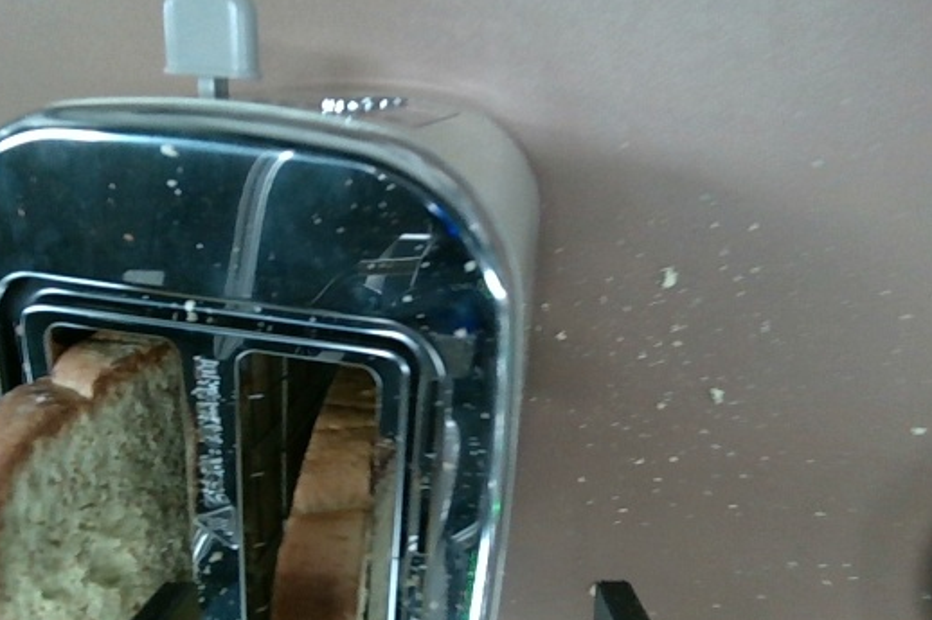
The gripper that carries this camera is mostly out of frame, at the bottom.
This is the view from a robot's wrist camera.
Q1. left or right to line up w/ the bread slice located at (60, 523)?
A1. left

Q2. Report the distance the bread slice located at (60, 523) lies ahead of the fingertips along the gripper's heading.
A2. 0.5cm

